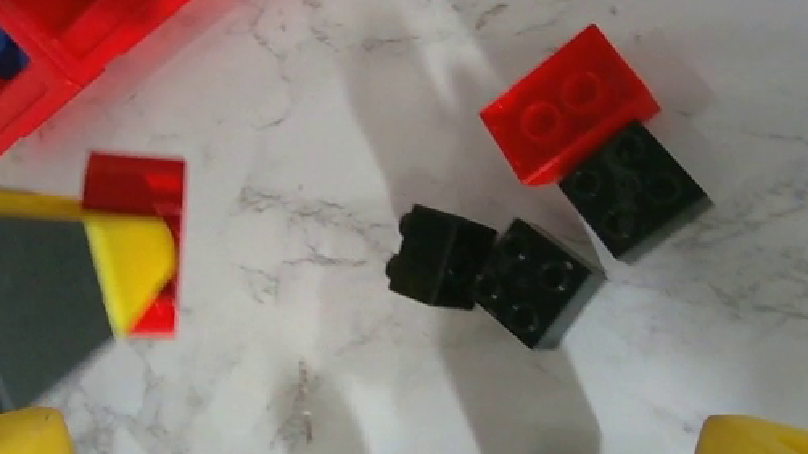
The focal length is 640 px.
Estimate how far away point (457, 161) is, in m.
0.250
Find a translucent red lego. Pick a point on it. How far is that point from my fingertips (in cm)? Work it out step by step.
Where the fingertips would meet: pixel (383, 446), depth ≈ 9.3 cm
Translucent red lego: pixel (564, 111), depth ≈ 20.7 cm
Forward = object depth - fingertip depth = 20.7 - 9.3 = 11.4 cm
Right of the fingertips ≈ 6.0 cm
Down from the fingertips ≈ -6.5 cm
Total distance = √(forward² + right² + down²) = √(11.4² + 6.0² + (-6.5)²) = 14.4 cm
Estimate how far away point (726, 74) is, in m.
0.199
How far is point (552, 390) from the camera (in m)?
0.213
